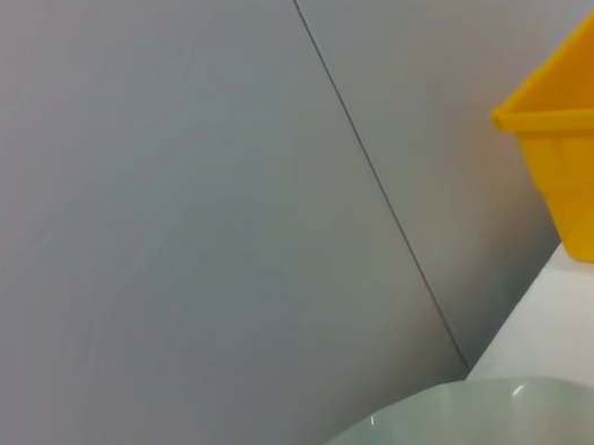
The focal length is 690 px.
(1) What is the depth value of the spot at pixel <249, 87> (centimetres)? No need to be exact. Leave out the unit.
Solution: 35
(2) What distance separates the spot at pixel <136, 102> from the spot at pixel <113, 252> (centimetres)? No need to be exact. Leave out the unit.
Solution: 7
(3) distance the spot at pixel <561, 53> and the spot at pixel <249, 87>
Give it in centimetres. No need to be exact. Leave out the unit.
Solution: 20
(4) Quick one: depth of the spot at pixel <410, 54> (centimetres)? No need to be exact. Leave out the unit.
Solution: 43
(5) What depth would a depth sensor at the camera report for the spot at pixel <113, 252> (centimetres)? No need to be exact. Leave out the unit.
Solution: 30
(6) Tell me which of the spot at pixel <200, 73> and the spot at pixel <543, 296> sits nearer to the lens.
Solution: spot at pixel <200, 73>
(7) whats closer to the camera the spot at pixel <561, 53> or the spot at pixel <136, 102>
Solution: spot at pixel <136, 102>
(8) Distance from the spot at pixel <410, 54> to the spot at pixel <543, 296> (centimetres)? No need to be exact. Leave out the unit.
Solution: 17
